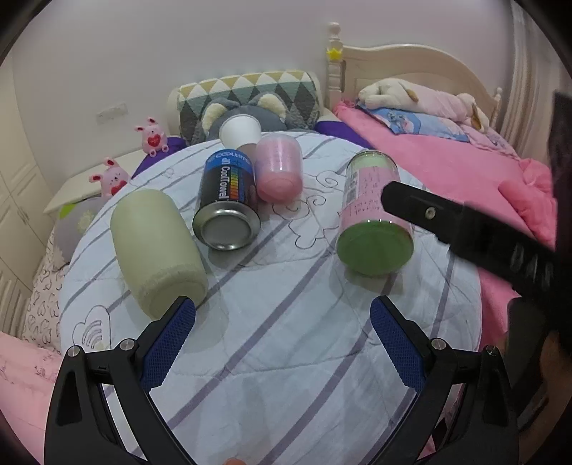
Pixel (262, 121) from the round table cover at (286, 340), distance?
~844 mm
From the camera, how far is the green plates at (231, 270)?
green plates not visible
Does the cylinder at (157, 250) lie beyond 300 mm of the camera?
nope
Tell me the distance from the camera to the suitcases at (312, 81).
suitcases not visible
